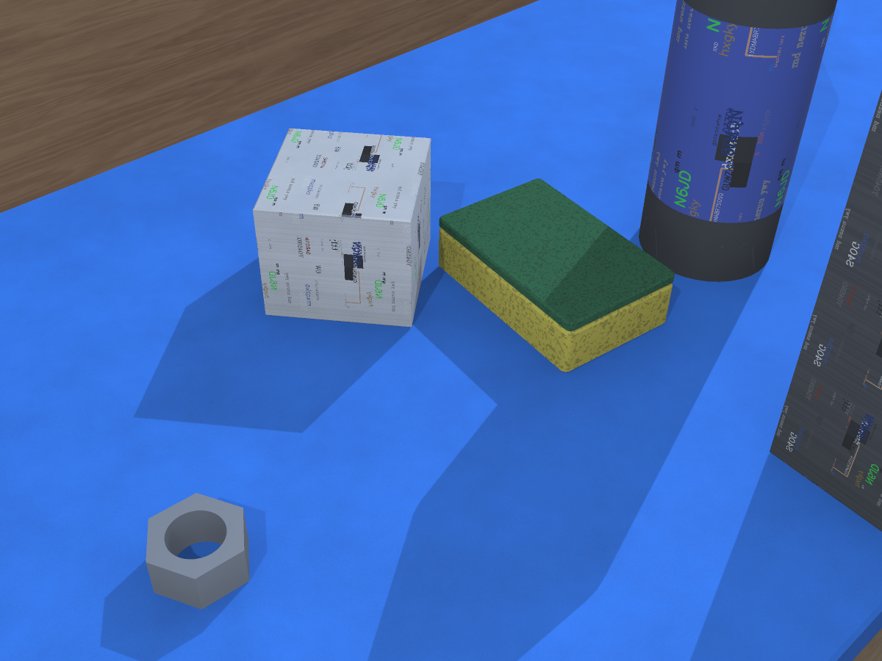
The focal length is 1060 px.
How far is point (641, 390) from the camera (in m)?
0.527
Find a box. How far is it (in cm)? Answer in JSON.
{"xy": [345, 227], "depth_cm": 52.4}
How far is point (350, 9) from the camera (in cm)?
97.7
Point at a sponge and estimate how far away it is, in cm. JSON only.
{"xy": [554, 272], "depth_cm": 54.3}
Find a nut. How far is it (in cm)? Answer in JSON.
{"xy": [191, 529], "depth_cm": 44.6}
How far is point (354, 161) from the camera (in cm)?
55.7
